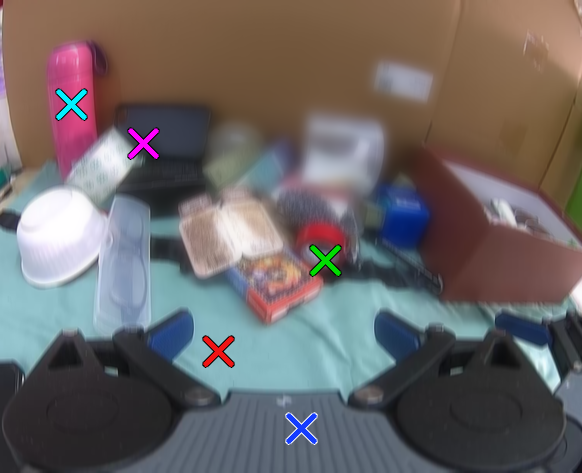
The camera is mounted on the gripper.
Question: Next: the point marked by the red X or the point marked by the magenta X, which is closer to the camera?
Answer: The point marked by the red X.

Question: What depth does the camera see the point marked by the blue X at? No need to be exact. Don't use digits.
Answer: Forty-nine millimetres.

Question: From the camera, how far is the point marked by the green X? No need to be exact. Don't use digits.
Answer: Two hundred sixty-four millimetres.

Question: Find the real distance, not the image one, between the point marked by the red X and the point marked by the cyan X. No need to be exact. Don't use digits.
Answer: Three hundred twenty-two millimetres.

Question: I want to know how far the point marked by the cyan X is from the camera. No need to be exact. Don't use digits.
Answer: Two hundred thirty-nine millimetres.

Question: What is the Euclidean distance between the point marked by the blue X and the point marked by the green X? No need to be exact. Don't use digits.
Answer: Two hundred eighteen millimetres.

